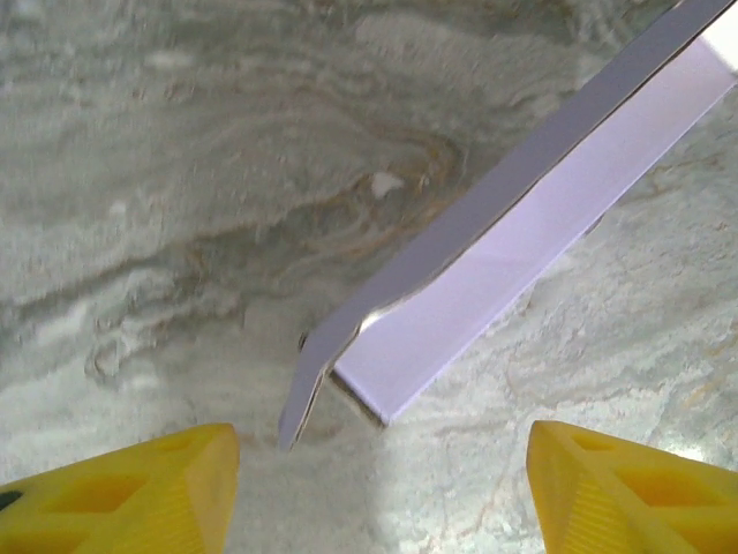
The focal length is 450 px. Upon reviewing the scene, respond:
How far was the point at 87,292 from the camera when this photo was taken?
0.950 feet

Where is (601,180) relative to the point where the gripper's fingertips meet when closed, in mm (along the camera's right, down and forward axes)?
(81, -70, 71)

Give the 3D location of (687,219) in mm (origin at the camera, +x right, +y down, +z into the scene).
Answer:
(221, -41, 316)

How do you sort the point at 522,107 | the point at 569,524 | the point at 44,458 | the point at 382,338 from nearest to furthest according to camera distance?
1. the point at 569,524
2. the point at 382,338
3. the point at 44,458
4. the point at 522,107

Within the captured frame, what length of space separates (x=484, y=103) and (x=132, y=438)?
0.324 m

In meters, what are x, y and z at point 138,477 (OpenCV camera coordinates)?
(-0.037, 0.031, 0.070)

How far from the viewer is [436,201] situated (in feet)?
1.020

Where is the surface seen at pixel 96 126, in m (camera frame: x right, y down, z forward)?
(-0.193, -0.105, 0.310)

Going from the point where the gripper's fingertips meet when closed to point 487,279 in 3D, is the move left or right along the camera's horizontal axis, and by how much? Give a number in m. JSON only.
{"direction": "right", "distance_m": 0.038}

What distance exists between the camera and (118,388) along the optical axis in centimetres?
28.0

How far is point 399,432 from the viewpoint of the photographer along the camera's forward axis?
0.282 metres

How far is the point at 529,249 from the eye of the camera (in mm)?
159

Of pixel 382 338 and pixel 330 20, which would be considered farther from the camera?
pixel 330 20

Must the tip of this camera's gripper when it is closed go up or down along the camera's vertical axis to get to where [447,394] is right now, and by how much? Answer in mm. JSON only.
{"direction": "down", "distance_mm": 39}

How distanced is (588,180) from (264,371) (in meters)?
0.213

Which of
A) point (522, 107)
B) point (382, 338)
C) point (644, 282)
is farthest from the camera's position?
point (522, 107)

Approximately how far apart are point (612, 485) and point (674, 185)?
32.8 centimetres

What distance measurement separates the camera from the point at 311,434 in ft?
0.917

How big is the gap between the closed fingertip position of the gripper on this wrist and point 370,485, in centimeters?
20.5

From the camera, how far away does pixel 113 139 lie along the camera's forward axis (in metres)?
0.309

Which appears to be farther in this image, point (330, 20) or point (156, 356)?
point (330, 20)

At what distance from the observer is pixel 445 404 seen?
0.940 ft

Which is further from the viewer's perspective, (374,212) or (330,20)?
(330,20)

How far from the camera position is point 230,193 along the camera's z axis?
306 millimetres

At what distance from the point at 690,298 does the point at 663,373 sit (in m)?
0.056

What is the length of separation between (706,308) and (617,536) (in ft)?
1.024

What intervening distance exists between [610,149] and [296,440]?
225mm
